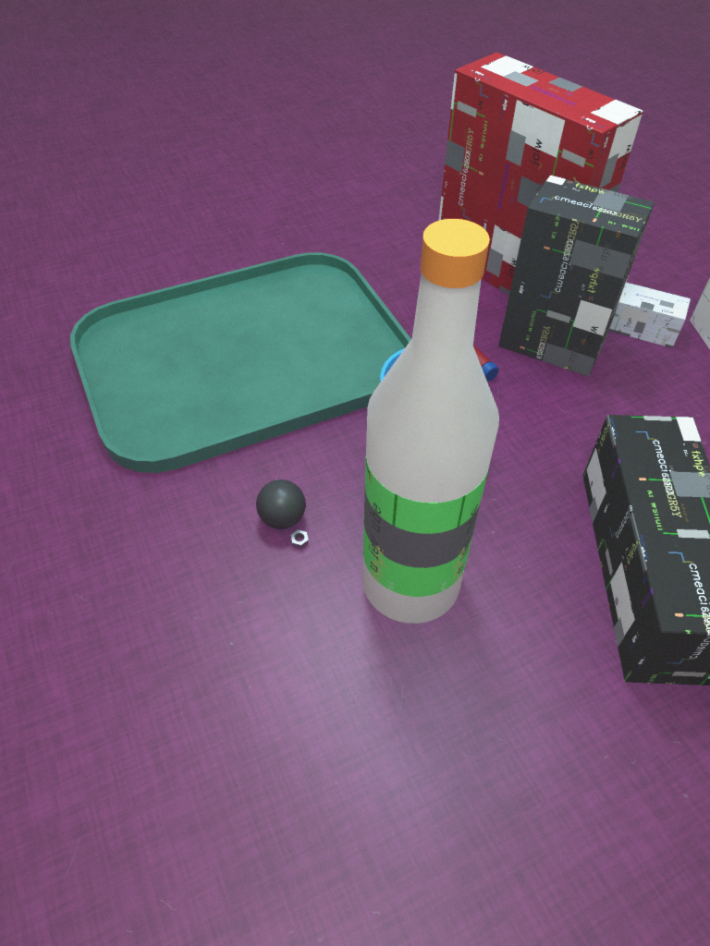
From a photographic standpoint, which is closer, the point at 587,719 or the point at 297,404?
the point at 587,719

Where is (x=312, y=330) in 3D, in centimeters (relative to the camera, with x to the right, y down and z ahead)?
(-4.4, -14.6, 74.4)

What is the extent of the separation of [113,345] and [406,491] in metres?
0.432

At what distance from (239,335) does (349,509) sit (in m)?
0.243

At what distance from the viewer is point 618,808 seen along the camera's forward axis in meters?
0.459

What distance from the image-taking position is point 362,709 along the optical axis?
0.498 metres

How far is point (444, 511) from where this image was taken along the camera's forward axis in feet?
1.415

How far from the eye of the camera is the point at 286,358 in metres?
0.717

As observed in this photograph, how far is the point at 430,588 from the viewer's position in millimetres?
501

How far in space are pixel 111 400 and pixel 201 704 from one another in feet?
1.030

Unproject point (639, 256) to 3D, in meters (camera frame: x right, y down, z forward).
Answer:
(0.327, -0.250, 0.836)

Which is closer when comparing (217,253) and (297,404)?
(297,404)

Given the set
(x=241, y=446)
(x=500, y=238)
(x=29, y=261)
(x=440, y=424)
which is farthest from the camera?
(x=29, y=261)

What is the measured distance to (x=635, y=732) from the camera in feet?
1.608

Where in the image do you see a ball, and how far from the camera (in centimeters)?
(280, 503), 56.3 centimeters

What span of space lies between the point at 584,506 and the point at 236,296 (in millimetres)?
423

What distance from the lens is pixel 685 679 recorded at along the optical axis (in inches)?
19.84

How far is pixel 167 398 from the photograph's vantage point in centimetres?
68.1
